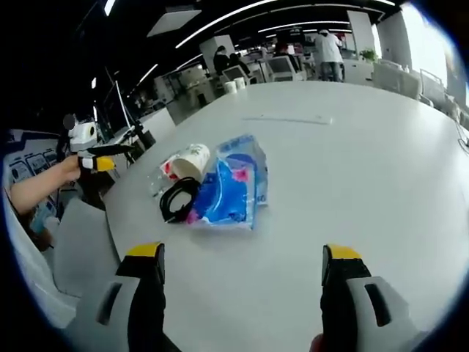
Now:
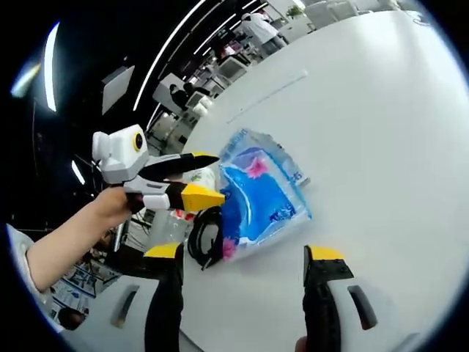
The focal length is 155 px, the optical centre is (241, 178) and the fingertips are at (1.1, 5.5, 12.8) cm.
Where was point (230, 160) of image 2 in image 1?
[227, 154]
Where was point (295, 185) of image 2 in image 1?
[256, 204]
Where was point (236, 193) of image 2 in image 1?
[217, 183]
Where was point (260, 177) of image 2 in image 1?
[239, 182]
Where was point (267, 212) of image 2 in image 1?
[229, 209]
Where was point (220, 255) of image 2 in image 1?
[183, 219]
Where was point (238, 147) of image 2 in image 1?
[239, 148]
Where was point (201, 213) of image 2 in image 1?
[184, 180]
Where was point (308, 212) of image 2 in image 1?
[252, 225]
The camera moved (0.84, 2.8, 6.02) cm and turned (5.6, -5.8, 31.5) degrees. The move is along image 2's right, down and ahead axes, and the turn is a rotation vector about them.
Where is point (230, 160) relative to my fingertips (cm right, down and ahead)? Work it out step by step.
Same point in image 1: (227, 154)
Lens distortion: small
Without the rotation = (227, 154) rotated by (-5.6, 5.8, -31.5) degrees = (236, 175)
Shift in y = 175 - 160 = 15 px
Pixels from centre = 175 - 178 = -3 px
Depth = (focal length * move down - pixels from centre * move ahead) / shift = (155 * 2.8 - (-3) * 6.02) / 15 = (434 - (-18.06)) / 15 = 452.06 / 15 = 30.1 cm
Right of the camera = (x - centre x) * depth / focal length = (230 - 241) * 30.1 / 155 = -2.1 cm
Down from the camera = (y - centre y) * depth / focal length = (160 - 178) * 30.1 / 155 = -3.5 cm
From the fingertips = (right, down, depth) - fingertips = (-2.1, -3.5, 30.1) - (1.1, 5.5, 12.8) = (-3.2, -9.0, 17.3) cm
Between the fingers? no
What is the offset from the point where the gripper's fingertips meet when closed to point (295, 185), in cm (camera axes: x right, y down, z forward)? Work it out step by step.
Same point in image 1: (256, 204)
Lens distortion: small
Without the rotation = (256, 204) rotated by (-5.6, 5.8, -31.5) degrees = (288, 203)
Shift in y = 203 - 185 = 18 px
Pixels from centre = 203 - 178 = 25 px
Depth = (focal length * move down - pixels from centre * move ahead) / shift = (155 * 2.8 - 25 * 6.02) / 18 = (434 - 150.5) / 18 = 283.5 / 18 = 15.8 cm
Right of the camera ~ 5.7 cm
Down from the camera ~ 0.8 cm
From the fingertips = (right, down, depth) - fingertips = (5.7, 0.8, 15.8) - (1.1, 5.5, 12.8) = (4.6, -4.7, 3.0) cm
Between the fingers? no
